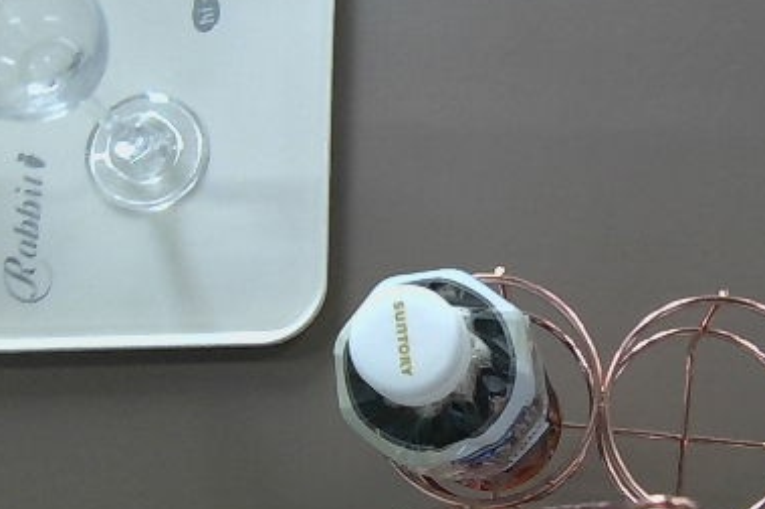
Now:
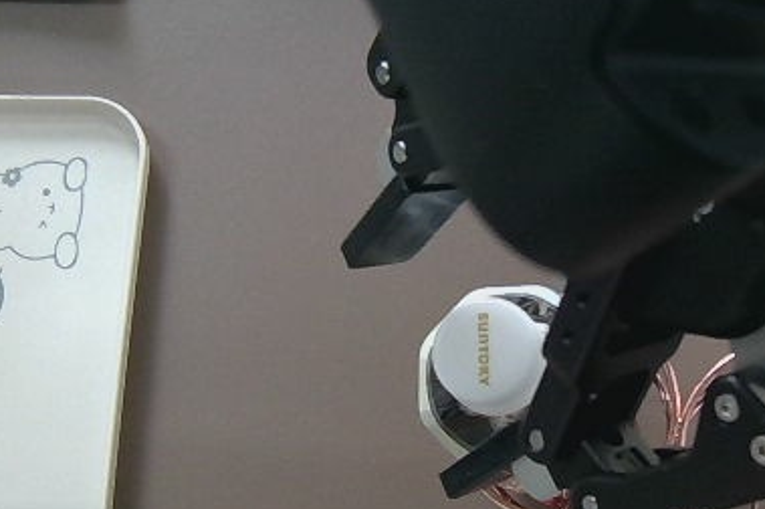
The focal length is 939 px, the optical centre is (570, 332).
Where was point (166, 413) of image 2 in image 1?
[368, 101]
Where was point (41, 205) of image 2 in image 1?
out of view
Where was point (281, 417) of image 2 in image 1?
[467, 102]
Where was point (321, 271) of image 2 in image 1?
out of view
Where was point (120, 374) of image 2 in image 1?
[329, 67]
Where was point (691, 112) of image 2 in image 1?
out of view
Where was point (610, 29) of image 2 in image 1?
out of view
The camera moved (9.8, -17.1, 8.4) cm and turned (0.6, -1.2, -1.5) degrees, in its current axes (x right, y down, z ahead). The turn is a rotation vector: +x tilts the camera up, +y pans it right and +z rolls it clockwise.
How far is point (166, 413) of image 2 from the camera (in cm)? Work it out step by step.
In image 1: (368, 101)
Lens distortion: small
Corrected for the turn = (368, 101) rotated by (-0.6, 1.2, 1.5) degrees = (395, 107)
Disparity in y = 107 − 413 = -306 px
Pixels from centre = 107 − 332 = -225 px
Depth = (focal length × move down − pixels from centre × move ahead) ÷ disparity = (939 × (-17.1) − (-225) × 8.4) ÷ (-306) = (-16056.9 − (-1890)) ÷ (-306) = -14166.9 ÷ (-306) = 46.3 cm
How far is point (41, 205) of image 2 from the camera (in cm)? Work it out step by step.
In image 1: out of view, so can't triangulate
Estimated depth ≈ 48.5 cm
